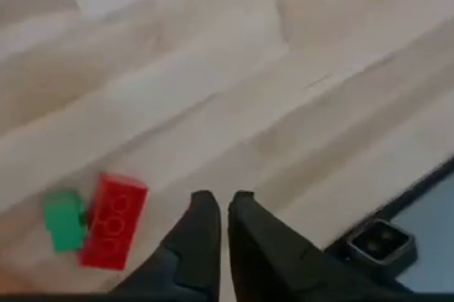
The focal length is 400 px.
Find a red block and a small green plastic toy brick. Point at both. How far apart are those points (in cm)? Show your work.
Red block: pixel (119, 198), depth ≈ 28.1 cm
Small green plastic toy brick: pixel (65, 208), depth ≈ 25.8 cm
Difference in the image plane ≈ 3.1 cm
Depth difference = 28.1 − 25.8 = 2.3 cm
Distance = √(difference in the image plane² + depth difference²) = √(3.1² + 2.3²) = 3.9 cm
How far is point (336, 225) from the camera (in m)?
0.38
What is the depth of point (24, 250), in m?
0.28
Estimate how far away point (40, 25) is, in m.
0.26
